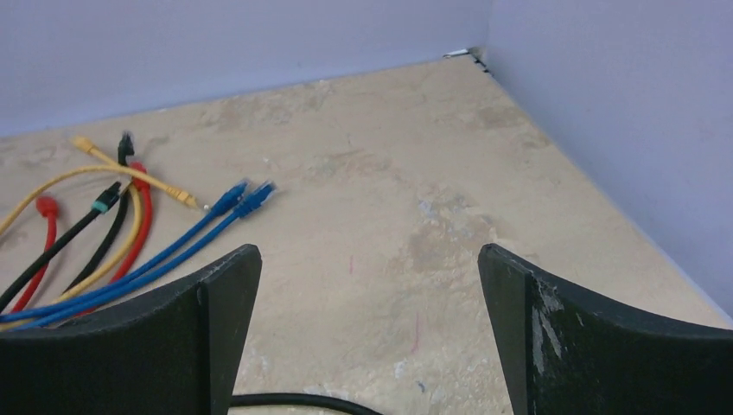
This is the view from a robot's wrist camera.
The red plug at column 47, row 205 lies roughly 35.4 cm from the fingertips.
